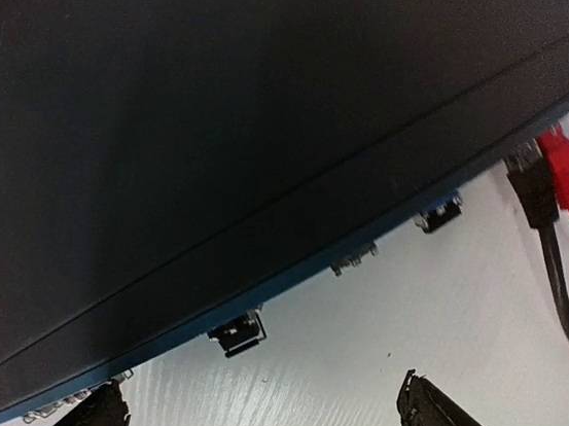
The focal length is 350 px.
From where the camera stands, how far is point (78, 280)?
89 millimetres

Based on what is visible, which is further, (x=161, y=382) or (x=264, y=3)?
(x=161, y=382)

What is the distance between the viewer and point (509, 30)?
0.083 metres

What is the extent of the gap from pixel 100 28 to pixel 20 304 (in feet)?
0.304

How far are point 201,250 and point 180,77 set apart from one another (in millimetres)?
47

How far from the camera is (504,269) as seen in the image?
0.404 ft

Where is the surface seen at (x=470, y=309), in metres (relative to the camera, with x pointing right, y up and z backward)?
(0.074, -0.037, -0.124)

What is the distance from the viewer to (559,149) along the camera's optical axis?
0.302ft

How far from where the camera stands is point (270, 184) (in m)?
0.086

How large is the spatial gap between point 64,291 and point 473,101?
128 mm

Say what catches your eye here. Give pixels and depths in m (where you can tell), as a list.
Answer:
- small dark plug (238,330): 0.095 m
- black cable plug (531,180)

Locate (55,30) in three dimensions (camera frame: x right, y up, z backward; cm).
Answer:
(-7.7, 6.3, -9.2)

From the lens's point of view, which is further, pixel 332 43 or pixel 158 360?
pixel 158 360

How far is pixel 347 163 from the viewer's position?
0.085m

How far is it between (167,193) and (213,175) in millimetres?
13

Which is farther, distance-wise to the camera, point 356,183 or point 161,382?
point 161,382

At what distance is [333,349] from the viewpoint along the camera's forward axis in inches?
4.96

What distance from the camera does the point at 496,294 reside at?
0.123 meters
